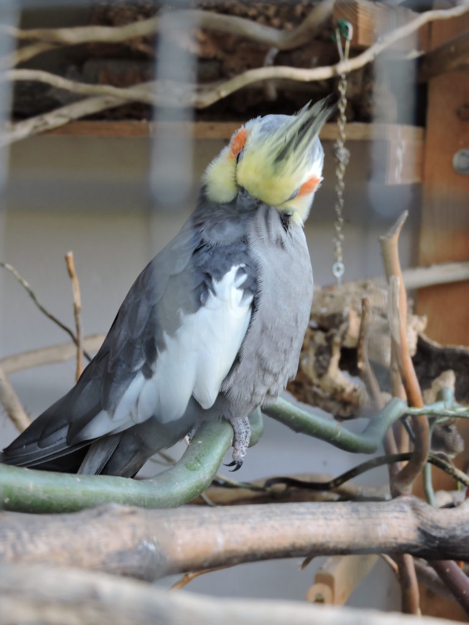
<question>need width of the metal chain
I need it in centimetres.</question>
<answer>1.0 cm wide.</answer>
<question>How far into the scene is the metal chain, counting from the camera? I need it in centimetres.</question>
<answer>The depth is 66.7 cm.</answer>
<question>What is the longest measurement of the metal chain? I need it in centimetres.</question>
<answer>I make the metal chain about 17.9 cm.</answer>
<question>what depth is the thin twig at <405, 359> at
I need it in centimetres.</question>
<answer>Depth: 60.3 cm.</answer>
